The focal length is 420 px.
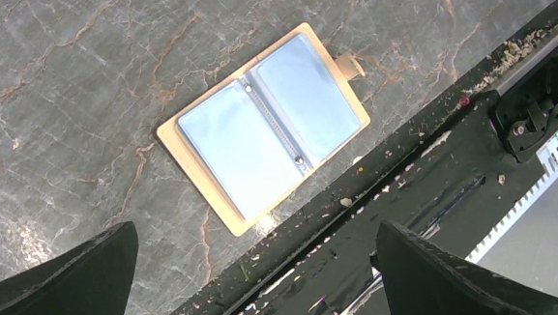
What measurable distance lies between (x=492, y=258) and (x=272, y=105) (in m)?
0.282

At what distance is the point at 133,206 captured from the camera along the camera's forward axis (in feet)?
0.974

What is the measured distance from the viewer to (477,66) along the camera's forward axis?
1.457 ft

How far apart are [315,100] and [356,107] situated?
0.147 feet

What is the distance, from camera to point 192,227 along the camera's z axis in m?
0.313

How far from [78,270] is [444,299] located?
8.6 centimetres

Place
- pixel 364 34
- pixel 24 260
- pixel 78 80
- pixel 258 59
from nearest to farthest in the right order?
pixel 24 260, pixel 78 80, pixel 258 59, pixel 364 34

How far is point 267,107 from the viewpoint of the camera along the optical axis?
0.334 m

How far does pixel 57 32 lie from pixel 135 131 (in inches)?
3.31

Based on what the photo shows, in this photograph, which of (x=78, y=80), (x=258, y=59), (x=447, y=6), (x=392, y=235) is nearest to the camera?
(x=392, y=235)

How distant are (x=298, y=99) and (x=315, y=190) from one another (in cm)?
7.9

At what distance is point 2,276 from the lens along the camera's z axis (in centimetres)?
26.1

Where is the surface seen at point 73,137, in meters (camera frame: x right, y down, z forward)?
(-0.142, -0.014, 0.283)

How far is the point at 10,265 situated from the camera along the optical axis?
263 millimetres

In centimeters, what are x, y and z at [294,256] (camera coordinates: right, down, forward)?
(1.3, 8.4, 35.1)

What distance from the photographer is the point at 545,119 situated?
0.451m

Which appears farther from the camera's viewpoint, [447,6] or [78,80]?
[447,6]

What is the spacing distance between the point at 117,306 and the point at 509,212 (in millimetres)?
427

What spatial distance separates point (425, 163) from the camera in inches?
15.86

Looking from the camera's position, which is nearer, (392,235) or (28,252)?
(392,235)

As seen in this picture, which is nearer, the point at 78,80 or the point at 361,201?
the point at 78,80

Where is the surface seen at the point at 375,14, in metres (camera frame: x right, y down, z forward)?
(0.087, -0.129, 0.389)

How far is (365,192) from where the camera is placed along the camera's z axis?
0.392 m
